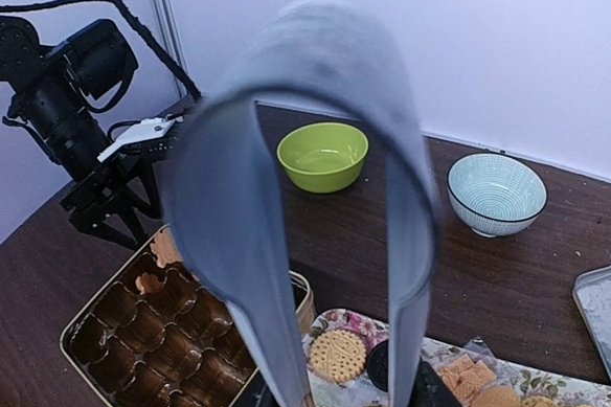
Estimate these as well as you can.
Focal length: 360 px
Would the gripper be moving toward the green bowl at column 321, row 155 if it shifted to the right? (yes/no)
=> No
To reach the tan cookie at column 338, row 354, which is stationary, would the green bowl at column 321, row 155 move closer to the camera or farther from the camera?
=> closer
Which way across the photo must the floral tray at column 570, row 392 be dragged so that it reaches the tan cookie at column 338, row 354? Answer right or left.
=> left
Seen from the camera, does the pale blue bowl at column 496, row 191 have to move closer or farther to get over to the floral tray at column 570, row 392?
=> closer
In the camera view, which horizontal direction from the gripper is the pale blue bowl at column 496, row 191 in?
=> right
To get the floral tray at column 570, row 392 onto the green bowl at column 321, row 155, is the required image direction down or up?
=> up
